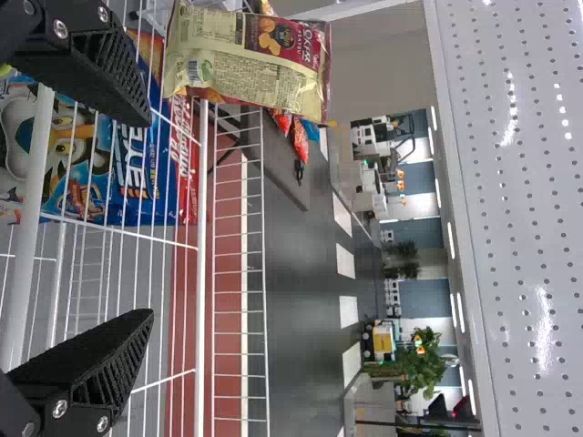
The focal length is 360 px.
Estimate depth: the spot at (x=276, y=137). In centimeters, please. Answer: Approximately 145.1 cm.
Where along the depth axis is the spot at (x=12, y=113), counting from the camera, in centimeters? Answer: Approximately 45.7 cm.
Between the spot at (x=127, y=217) and the spot at (x=555, y=421), what's closest to the camera? Answer: The spot at (x=555, y=421).
Can you tell how far the spot at (x=562, y=113) is from the camera, in centimeters? Answer: Approximately 40.5 cm.
Range to the spot at (x=487, y=360), in centimeters? Answer: Approximately 38.1 cm.
How far away from the viewer does the spot at (x=230, y=91) sit, in centimeters? Answer: Approximately 49.4 cm.
Based on this photo, what's the distance between the spot at (x=127, y=217) and the spot at (x=487, y=360), in centimeters? Answer: Approximately 46.5 cm.
